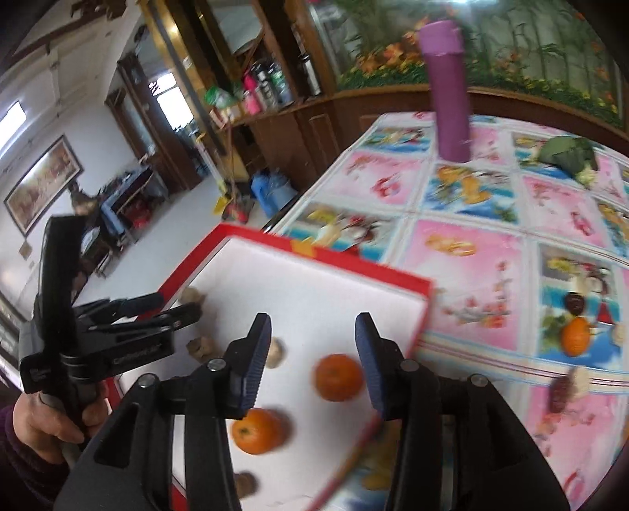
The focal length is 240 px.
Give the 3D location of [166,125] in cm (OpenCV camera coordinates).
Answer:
(-209.5, -193.2, 264.3)

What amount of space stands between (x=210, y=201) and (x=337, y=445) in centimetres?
285.3

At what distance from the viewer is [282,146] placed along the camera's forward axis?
4.766 ft

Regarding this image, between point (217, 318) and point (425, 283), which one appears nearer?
point (425, 283)

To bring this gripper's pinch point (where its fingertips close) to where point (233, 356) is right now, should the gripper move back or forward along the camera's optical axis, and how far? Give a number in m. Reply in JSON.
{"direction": "back", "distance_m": 0.044}

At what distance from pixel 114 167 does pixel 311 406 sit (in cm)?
512.8

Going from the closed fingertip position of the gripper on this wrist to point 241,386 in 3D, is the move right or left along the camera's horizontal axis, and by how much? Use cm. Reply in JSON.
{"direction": "left", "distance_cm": 2.5}

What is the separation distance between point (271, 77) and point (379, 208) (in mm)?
1623

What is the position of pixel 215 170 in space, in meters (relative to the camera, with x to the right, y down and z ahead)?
(-0.921, -0.855, 2.079)

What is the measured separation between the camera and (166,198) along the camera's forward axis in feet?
10.597

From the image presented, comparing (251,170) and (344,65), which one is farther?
(251,170)

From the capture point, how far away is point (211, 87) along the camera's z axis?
1369 mm

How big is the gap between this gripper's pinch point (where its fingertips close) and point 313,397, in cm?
6.8

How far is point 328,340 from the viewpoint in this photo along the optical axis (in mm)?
183

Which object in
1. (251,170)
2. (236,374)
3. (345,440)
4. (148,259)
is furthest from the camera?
(148,259)

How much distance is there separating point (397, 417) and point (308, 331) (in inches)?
5.23

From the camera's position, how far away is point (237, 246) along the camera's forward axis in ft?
0.978

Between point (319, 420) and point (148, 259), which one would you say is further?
point (148, 259)

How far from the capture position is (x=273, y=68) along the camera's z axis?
125.1 centimetres

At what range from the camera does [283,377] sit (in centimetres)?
17.1

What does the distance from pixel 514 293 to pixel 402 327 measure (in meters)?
0.109

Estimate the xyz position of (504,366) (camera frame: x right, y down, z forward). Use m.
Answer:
(0.141, 0.079, 0.121)

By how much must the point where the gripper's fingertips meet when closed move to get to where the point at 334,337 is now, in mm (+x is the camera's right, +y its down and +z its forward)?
(17, 25, 54)

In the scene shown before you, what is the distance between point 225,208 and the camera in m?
2.071

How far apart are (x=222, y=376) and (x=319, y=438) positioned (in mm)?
107

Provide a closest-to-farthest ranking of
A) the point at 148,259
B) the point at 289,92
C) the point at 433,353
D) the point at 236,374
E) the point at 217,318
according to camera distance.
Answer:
the point at 236,374
the point at 433,353
the point at 217,318
the point at 289,92
the point at 148,259

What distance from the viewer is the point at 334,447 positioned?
0.126 meters
